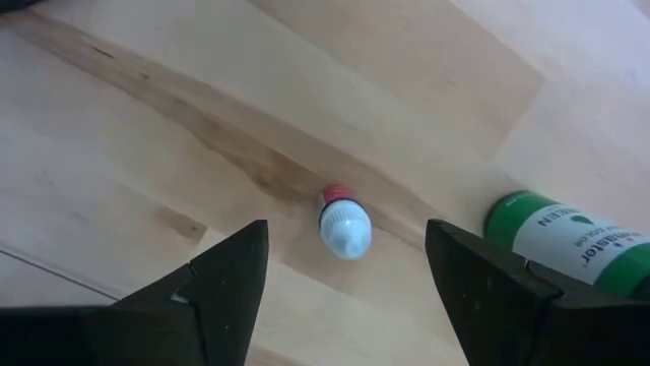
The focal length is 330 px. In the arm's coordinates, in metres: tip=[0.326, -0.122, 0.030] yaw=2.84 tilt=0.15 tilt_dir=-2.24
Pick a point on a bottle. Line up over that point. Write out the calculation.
Bottle: pixel (343, 220)
Where the gripper would land: (355, 239)
Offset right in the picture ≈ -0.004 m
Offset up in the picture ≈ 0.005 m
Picture right, in the arm's axes = (cos(yaw), sin(yaw)) = (cos(2.84), sin(2.84)) = (-0.955, 0.297)
Picture up, in the arm's axes = (-sin(yaw), cos(yaw)) = (-0.297, -0.955)
Move = offset right * picture right + offset up * picture up = -0.004 * (-0.955, 0.297) + 0.005 * (-0.297, -0.955) = (0.002, -0.006) m
Target = tip + move = (0.326, -0.122) + (0.002, -0.006) = (0.328, -0.128) m
Distance to move = sqrt(0.002^2 + (-0.006)^2) = 0.006 m
Lined up to begin with (within 0.02 m)? 0.006 < 0.02, so yes
